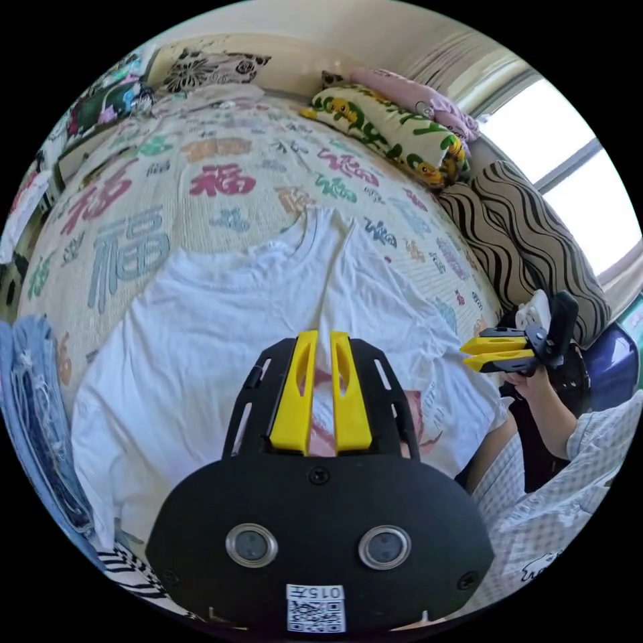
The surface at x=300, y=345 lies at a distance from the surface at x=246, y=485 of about 0.075 m.
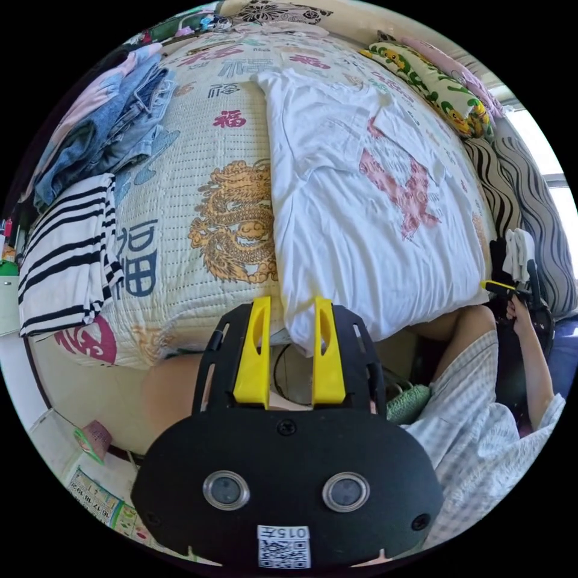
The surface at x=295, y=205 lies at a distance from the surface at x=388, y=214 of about 0.122 m.
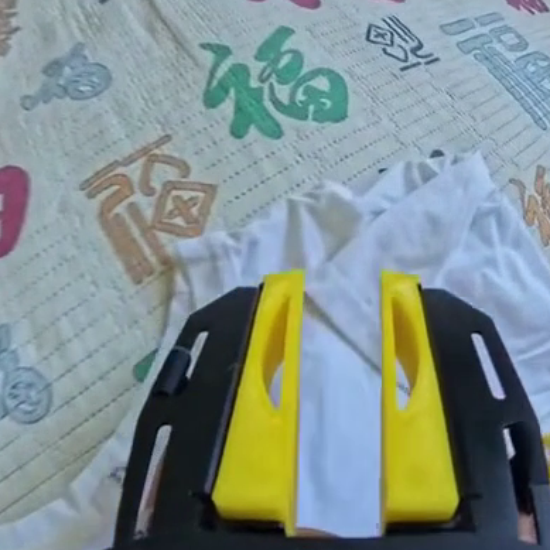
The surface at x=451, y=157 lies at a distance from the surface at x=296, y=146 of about 0.101 m.
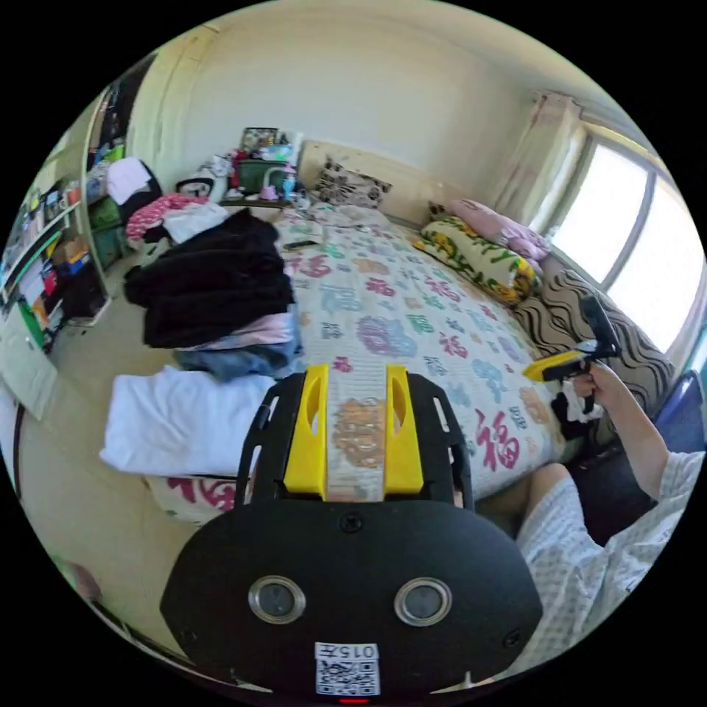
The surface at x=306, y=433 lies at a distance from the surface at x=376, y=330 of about 0.458 m.
